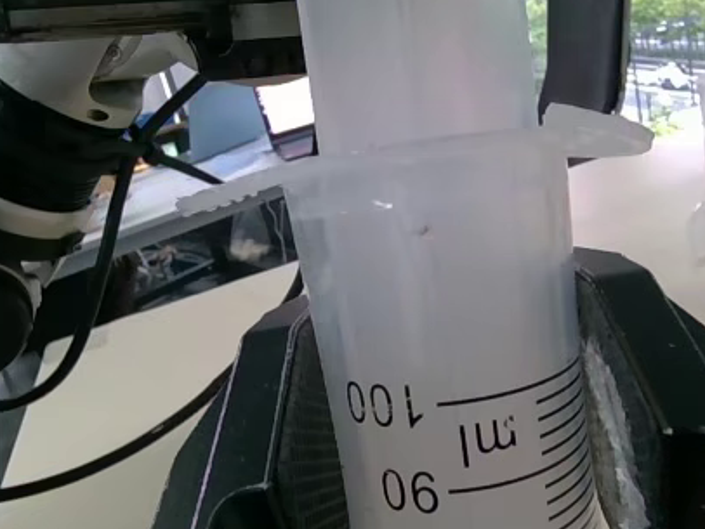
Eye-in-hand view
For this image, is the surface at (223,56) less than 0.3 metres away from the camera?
yes
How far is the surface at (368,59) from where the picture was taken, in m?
The camera is 0.076 metres from the surface at (368,59).
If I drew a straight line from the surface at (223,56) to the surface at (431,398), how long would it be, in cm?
Roughly 9.0 centimetres.
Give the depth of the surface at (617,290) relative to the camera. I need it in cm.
7.5 centimetres from the camera.
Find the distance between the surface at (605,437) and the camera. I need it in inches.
Roughly 3.0 inches.
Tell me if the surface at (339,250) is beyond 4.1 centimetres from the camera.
yes
